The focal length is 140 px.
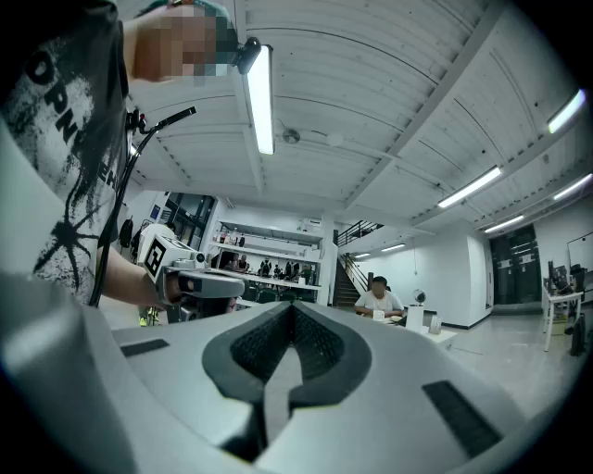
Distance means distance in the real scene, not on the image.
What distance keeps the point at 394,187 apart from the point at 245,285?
9.930 feet

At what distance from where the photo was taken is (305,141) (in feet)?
5.705

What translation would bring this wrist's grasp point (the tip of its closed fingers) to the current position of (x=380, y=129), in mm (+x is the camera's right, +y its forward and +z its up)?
(1064, 1224, 1362)

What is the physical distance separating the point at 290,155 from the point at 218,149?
1267 millimetres

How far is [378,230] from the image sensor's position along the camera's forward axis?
15.440 ft

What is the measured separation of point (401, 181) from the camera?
6.793 feet

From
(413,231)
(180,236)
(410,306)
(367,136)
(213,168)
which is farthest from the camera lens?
(180,236)

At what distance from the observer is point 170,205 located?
4.509 metres

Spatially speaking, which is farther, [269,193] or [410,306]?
[269,193]

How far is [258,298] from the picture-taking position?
2.049 meters

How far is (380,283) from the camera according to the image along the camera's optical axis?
66.77 inches

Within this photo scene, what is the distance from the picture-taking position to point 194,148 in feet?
6.446

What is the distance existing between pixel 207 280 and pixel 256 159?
2.266 meters

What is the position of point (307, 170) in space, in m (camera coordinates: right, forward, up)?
(0.213, 2.342, 1.127)

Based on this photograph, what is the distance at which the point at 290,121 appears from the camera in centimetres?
149.6

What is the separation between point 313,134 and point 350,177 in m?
1.052

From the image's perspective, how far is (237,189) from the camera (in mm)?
2992

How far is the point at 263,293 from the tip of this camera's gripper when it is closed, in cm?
221.8

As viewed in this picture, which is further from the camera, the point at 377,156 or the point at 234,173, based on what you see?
the point at 234,173

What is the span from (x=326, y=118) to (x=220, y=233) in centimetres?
227.5

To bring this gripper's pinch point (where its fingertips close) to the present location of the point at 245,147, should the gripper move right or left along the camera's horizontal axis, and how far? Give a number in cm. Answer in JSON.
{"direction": "left", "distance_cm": 79.5}

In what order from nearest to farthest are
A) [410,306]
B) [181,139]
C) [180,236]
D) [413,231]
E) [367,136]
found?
[410,306]
[367,136]
[181,139]
[413,231]
[180,236]

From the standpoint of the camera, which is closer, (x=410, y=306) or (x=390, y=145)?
(x=410, y=306)

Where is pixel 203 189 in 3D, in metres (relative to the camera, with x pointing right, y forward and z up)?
(-2.209, 2.932, 1.087)

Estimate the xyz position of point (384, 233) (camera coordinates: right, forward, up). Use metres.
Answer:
(3.108, 4.352, 0.021)

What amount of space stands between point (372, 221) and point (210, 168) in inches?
149.71

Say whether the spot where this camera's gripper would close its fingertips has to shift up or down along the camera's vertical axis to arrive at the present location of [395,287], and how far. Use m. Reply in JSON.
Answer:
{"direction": "down", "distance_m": 2.018}
